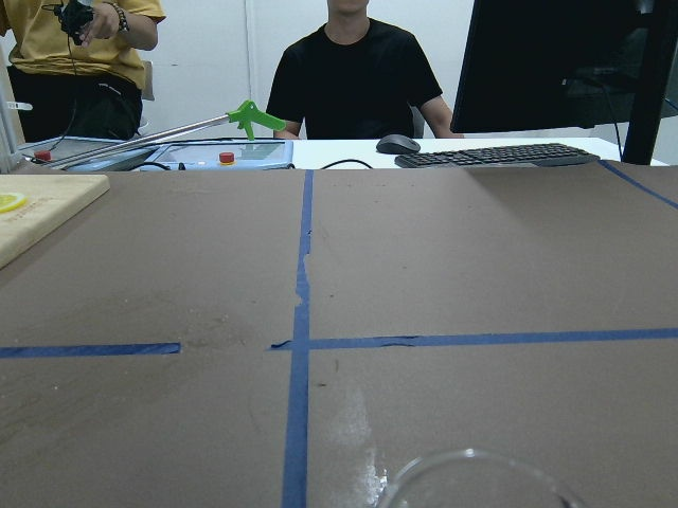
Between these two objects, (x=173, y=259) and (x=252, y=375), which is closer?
(x=252, y=375)

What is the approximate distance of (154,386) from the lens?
26.1 centimetres

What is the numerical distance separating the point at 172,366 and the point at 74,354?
0.203 feet

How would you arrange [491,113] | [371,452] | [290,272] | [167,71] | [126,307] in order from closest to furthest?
[371,452], [126,307], [290,272], [491,113], [167,71]

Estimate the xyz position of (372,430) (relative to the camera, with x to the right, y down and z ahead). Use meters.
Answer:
(0.015, 0.085, 0.234)

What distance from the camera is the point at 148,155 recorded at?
3.519ft

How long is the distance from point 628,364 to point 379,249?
206mm

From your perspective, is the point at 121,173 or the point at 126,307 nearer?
the point at 126,307

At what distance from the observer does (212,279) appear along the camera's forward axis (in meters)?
0.37

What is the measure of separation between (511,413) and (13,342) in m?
0.29

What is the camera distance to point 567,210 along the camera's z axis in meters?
0.52

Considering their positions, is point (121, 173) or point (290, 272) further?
point (121, 173)

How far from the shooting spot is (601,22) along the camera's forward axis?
0.71 metres

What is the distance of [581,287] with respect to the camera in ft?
1.20

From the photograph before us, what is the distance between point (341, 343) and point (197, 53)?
2.36 metres

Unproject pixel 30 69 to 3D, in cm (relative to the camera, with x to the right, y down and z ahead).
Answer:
(-95.4, -56.4, 150.0)

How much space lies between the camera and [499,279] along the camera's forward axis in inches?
14.74

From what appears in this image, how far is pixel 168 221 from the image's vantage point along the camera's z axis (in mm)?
482

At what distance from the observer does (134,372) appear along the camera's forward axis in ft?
0.89

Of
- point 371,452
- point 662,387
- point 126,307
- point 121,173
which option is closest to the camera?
point 371,452

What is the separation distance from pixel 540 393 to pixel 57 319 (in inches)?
11.79

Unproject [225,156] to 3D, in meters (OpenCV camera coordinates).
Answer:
(-0.223, -0.187, 0.948)

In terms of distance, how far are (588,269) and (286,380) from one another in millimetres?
267
